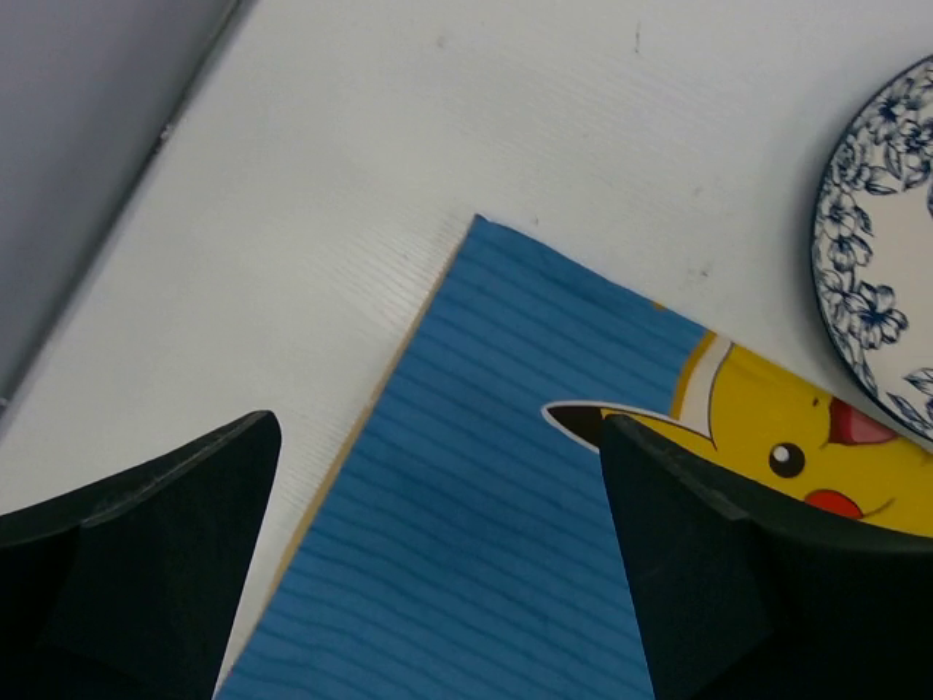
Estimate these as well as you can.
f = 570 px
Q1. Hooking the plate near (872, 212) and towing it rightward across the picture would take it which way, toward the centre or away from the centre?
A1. away from the centre

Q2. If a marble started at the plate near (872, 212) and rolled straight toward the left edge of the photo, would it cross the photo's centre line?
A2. yes

